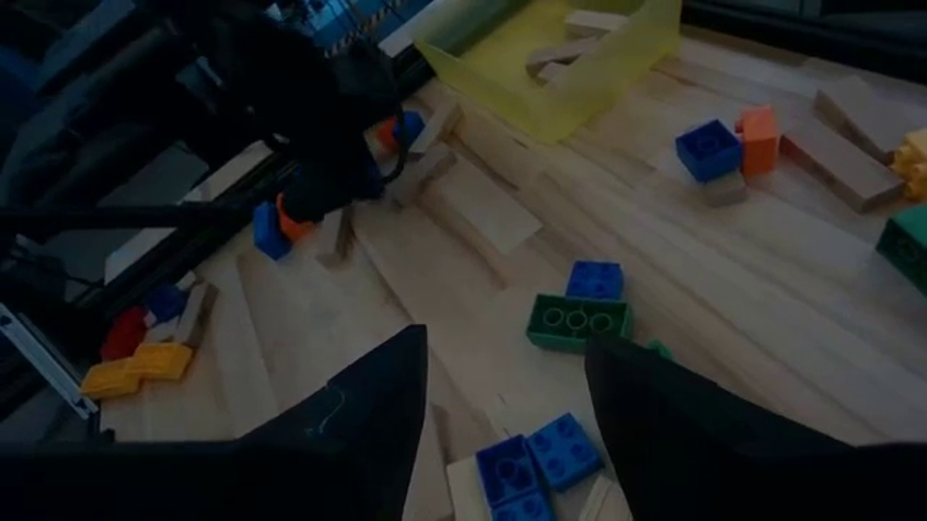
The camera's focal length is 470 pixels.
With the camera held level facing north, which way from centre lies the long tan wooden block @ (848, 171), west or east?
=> east
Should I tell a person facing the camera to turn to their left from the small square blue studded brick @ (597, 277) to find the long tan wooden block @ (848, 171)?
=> yes
